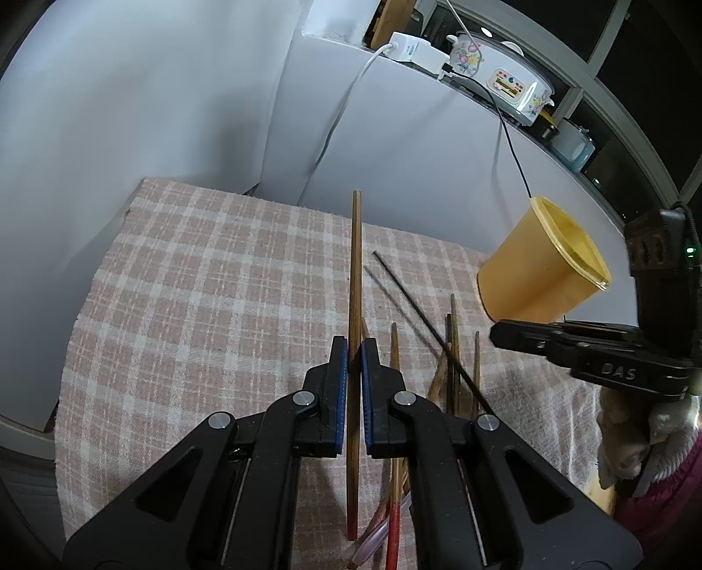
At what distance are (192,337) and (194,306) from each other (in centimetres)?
2.8

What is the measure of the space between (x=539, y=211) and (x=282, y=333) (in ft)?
0.925

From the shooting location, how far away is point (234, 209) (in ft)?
0.874

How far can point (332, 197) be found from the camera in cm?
50.1

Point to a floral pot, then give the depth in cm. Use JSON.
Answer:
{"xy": [500, 75], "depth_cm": 36.8}

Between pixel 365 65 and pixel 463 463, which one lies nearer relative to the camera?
pixel 463 463

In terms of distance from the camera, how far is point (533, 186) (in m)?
0.338

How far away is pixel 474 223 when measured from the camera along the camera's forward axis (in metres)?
0.432

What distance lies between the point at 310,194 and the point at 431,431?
0.506m

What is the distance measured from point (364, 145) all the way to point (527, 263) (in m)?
0.309

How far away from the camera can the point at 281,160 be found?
477 millimetres

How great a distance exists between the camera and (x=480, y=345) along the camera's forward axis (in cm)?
27.3

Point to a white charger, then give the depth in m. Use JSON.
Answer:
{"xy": [408, 48], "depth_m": 0.313}

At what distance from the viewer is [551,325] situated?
0.452ft

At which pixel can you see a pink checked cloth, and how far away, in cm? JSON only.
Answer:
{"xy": [210, 272], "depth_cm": 21.5}

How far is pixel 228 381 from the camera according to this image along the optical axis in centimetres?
17.0

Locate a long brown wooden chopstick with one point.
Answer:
[356, 272]

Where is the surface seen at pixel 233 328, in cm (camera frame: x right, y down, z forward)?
(-9.4, 4.0, 19.5)

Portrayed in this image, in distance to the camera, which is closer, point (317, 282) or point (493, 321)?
point (317, 282)

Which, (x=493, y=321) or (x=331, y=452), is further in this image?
(x=493, y=321)

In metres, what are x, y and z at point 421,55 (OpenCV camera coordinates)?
(0.119, -0.378, 0.333)
